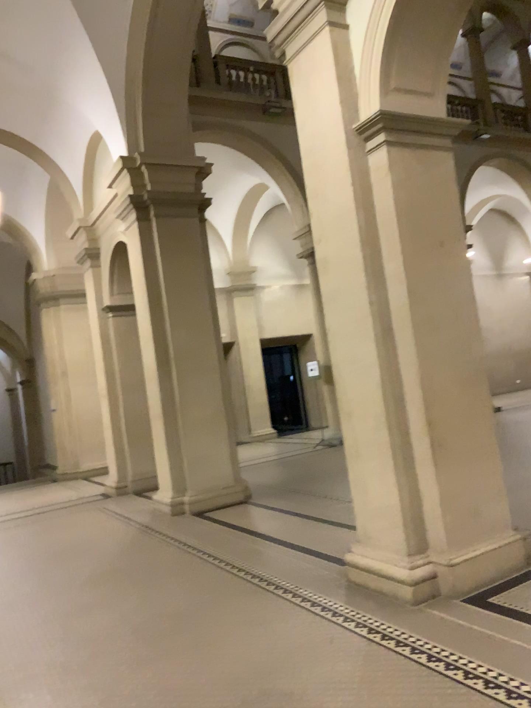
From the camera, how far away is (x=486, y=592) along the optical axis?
12.2 feet

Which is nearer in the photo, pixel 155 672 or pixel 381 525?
pixel 155 672

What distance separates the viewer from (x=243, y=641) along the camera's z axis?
11.5 feet

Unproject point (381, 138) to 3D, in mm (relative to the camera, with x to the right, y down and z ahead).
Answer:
(805, -1426, 4055)

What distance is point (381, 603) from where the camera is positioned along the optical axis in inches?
149

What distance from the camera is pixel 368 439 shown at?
4.17 metres

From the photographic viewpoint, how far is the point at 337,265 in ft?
13.9

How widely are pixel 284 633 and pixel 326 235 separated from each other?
8.77 feet

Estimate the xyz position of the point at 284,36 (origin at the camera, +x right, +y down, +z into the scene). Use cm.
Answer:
(16, -238, 454)

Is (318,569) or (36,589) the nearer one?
(318,569)

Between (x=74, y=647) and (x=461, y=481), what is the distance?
2719mm

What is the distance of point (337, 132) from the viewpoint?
13.6 ft

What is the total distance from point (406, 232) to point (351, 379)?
1083mm

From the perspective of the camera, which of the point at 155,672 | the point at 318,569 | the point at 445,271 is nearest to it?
the point at 155,672

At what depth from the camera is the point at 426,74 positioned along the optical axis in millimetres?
4090

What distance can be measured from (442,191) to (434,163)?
20 centimetres

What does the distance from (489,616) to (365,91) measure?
339cm

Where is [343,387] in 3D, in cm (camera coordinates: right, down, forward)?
(57, 30, 431)

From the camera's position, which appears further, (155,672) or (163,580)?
(163,580)

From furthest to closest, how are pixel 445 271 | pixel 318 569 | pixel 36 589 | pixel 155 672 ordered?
pixel 36 589, pixel 318 569, pixel 445 271, pixel 155 672

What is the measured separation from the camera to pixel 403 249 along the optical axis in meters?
3.95

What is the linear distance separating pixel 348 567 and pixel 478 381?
1713 mm

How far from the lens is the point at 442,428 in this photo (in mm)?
3889
